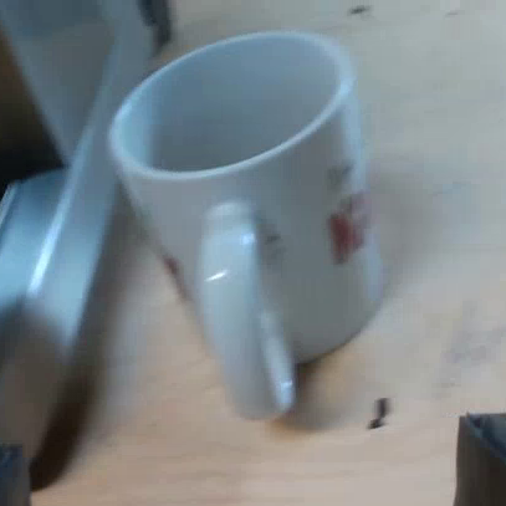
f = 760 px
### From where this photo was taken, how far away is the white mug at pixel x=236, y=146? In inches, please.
Roughly 11.8 inches.

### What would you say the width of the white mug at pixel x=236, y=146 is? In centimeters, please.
Roughly 7.6 centimeters.

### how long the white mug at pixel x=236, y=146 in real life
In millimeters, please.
Roughly 121 millimeters.

